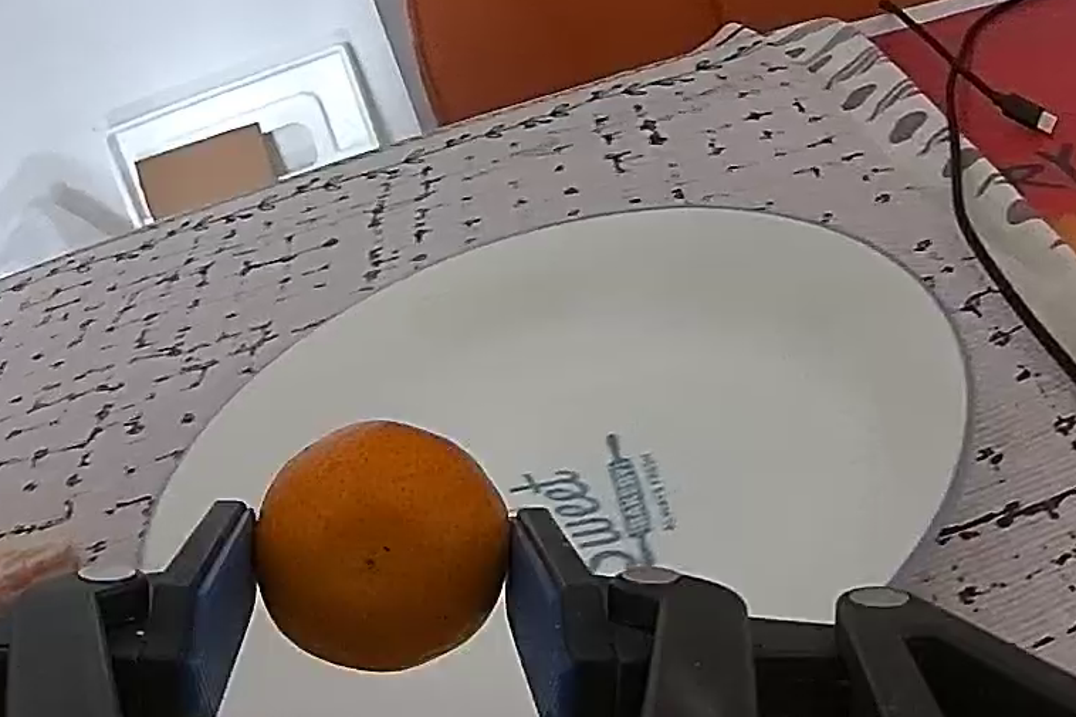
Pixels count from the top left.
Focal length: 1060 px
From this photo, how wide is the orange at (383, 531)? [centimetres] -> 3.0
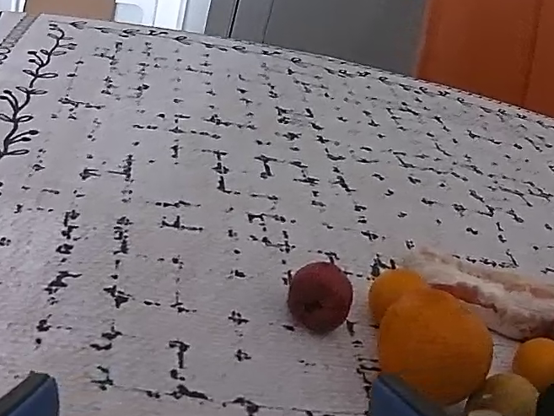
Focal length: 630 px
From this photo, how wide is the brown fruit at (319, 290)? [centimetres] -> 2.3
